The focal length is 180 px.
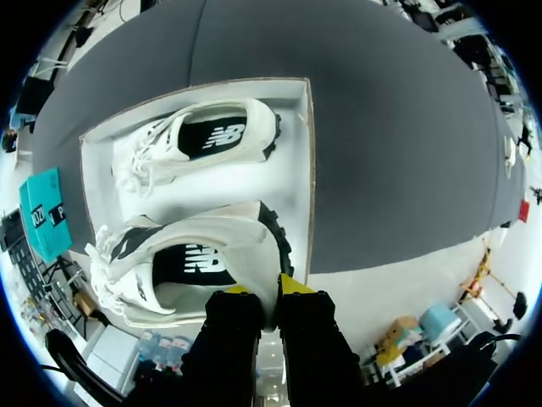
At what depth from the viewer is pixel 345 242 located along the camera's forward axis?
0.318m

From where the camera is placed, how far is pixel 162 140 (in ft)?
0.531

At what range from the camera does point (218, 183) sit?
27.8 cm

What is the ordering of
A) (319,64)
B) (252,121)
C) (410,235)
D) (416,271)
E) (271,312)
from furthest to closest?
(416,271), (410,235), (319,64), (252,121), (271,312)

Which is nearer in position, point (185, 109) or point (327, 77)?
point (185, 109)

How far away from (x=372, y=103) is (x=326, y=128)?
0.359 feet

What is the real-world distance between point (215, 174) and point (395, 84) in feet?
1.285

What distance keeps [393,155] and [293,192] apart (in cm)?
20.9

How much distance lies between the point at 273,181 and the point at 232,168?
0.226 feet

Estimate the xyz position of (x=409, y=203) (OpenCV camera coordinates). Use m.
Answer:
(0.294, -0.009, 0.299)

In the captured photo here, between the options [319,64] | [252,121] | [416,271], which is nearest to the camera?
[252,121]

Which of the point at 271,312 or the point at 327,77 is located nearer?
the point at 271,312

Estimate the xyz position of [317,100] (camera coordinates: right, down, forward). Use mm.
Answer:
(73, -173, 245)

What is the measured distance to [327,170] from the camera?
0.278 m

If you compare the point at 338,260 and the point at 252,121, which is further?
the point at 338,260

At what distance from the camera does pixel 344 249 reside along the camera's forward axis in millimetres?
322

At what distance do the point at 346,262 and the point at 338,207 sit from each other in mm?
123

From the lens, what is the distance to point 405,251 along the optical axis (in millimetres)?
333

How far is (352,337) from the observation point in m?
1.607

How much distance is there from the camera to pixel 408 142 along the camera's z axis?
10.27 inches

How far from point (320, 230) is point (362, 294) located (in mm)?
1539

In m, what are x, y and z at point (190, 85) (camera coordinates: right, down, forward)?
(-0.138, -0.210, 0.230)

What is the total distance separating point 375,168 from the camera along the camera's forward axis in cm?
27.7
